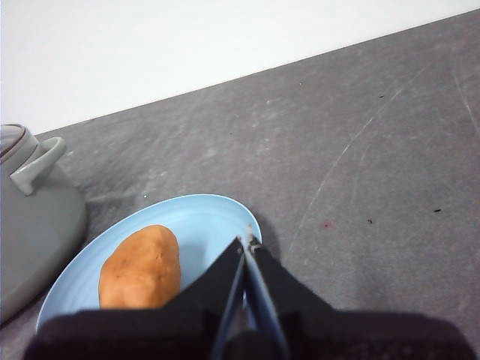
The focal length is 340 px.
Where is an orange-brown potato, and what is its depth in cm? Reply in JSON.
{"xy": [140, 274], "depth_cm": 24.5}
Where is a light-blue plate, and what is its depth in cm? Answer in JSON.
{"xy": [205, 221], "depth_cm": 35.1}
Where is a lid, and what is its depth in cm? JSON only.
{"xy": [12, 133], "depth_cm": 37.8}
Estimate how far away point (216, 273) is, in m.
0.096
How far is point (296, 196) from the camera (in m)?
0.351
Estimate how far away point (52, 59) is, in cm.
79.4
